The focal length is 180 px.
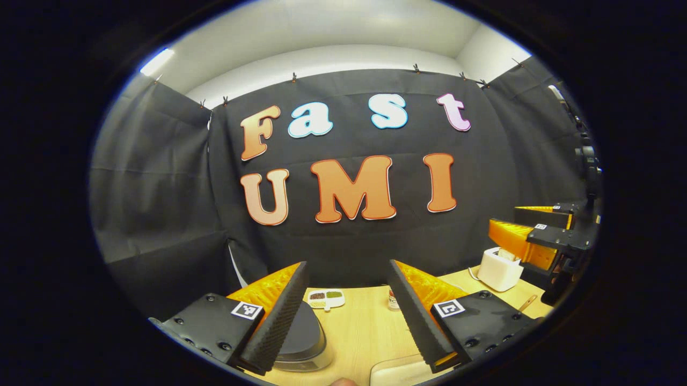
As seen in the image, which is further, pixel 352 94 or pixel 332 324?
pixel 352 94

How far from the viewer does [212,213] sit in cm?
84.0

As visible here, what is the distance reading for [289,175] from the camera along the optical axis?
2.721ft

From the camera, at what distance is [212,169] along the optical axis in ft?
2.907

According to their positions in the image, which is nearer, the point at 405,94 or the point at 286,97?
the point at 405,94

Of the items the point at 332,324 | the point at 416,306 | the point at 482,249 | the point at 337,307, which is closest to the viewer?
the point at 416,306

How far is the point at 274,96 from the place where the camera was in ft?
2.848

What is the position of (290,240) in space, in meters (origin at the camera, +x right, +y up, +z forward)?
(-0.281, -0.280, 0.841)

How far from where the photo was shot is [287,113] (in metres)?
0.847

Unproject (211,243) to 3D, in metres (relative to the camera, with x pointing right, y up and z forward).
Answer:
(-0.797, -0.334, 0.762)

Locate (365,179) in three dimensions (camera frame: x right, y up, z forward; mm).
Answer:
(93, 74, 748)

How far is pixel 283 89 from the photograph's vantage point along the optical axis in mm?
859

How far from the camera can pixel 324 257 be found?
80.1cm

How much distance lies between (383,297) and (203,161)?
134.5 centimetres

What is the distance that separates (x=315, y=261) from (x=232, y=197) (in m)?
0.666

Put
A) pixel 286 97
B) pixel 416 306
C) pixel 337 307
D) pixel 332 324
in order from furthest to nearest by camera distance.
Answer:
pixel 286 97
pixel 337 307
pixel 332 324
pixel 416 306

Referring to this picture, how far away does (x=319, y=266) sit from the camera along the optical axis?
81.1cm

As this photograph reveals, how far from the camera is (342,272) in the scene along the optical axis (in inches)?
30.86

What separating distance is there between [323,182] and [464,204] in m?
0.690

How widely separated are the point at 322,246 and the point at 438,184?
2.117ft

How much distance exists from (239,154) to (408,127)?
3.217ft

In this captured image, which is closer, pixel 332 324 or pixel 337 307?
pixel 332 324

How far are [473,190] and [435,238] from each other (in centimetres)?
33.3
